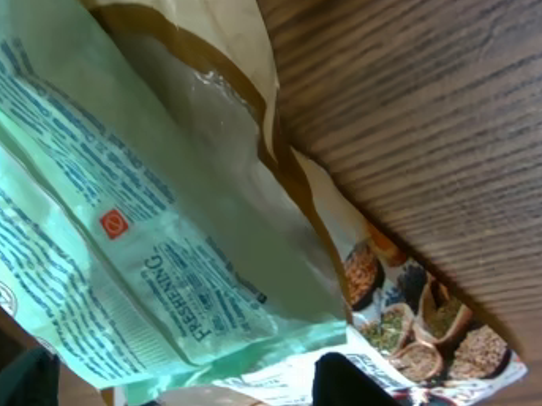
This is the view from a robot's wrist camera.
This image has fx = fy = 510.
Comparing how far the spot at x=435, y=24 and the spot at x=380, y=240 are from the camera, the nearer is the spot at x=435, y=24.
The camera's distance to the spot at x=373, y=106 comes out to 11.7 centimeters.
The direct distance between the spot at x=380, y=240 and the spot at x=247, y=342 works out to 4.9 centimeters.
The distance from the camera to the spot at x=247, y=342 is 10.5 centimeters.
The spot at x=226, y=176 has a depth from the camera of 10.0 centimeters.
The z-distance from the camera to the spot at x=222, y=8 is 9.6 centimeters.
